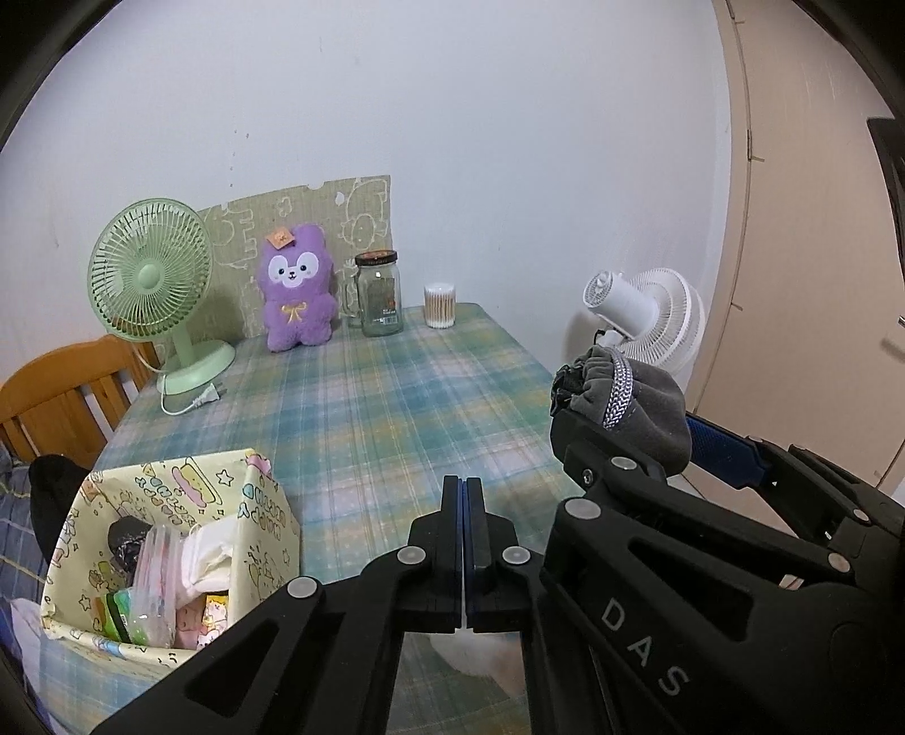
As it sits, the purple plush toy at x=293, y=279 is 7.1 inches tall.
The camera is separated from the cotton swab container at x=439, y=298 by 23.0 inches.
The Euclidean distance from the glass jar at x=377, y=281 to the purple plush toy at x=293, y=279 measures 5.7 inches.
